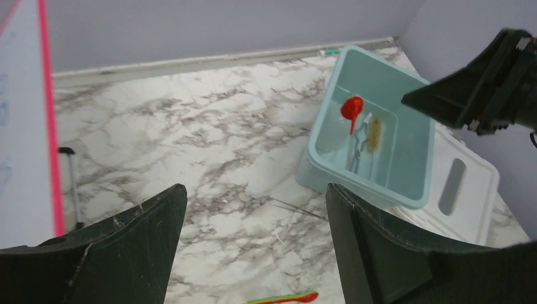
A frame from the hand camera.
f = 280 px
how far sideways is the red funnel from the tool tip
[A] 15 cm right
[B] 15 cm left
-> A
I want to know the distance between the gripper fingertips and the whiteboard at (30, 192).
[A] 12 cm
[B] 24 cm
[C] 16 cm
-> B
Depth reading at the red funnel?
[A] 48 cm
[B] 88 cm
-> A
